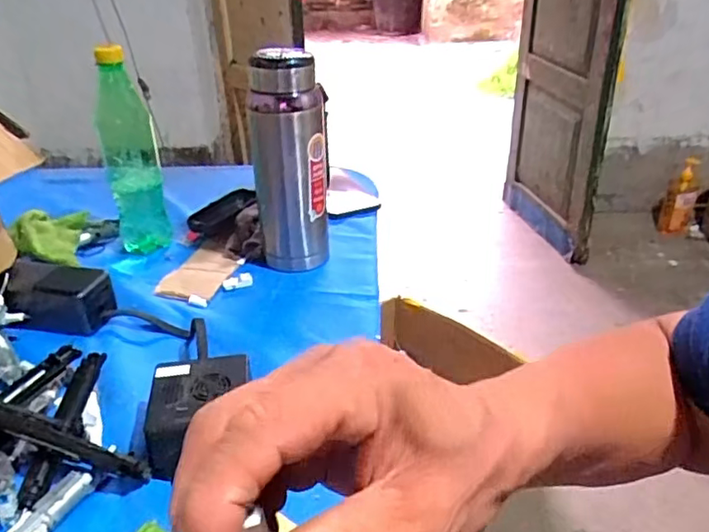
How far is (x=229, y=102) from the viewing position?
2.07m

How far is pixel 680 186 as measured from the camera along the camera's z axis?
6.205ft

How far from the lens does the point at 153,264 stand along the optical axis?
69.5 cm

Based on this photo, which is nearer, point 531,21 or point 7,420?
point 7,420

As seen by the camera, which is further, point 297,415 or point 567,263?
point 567,263

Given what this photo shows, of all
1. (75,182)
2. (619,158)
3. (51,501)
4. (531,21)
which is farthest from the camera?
(619,158)

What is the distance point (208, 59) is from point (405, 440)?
6.639 ft

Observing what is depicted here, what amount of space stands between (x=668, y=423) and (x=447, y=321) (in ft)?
3.14

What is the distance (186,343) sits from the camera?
1.866 ft

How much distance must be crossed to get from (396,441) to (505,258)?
1.73 metres

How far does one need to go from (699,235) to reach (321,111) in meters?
1.73

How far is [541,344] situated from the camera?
158.5 centimetres

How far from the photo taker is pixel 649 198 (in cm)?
202.2

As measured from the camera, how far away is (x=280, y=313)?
23.57 inches

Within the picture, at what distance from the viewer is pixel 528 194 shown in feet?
6.55

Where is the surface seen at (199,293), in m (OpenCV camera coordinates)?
(-0.167, 0.030, 0.641)

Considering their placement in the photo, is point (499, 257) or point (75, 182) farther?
point (499, 257)

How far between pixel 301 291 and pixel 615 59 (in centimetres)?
132.8

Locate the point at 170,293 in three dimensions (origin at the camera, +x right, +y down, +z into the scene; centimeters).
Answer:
(-19.6, 3.0, 63.6)

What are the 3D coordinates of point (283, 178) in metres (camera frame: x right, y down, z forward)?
(-0.075, -0.093, 0.633)

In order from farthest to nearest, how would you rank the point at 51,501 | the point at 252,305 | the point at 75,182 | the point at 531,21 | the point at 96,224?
the point at 531,21 > the point at 75,182 > the point at 96,224 > the point at 252,305 > the point at 51,501

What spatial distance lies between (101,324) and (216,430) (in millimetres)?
465

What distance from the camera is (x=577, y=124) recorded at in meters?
1.71
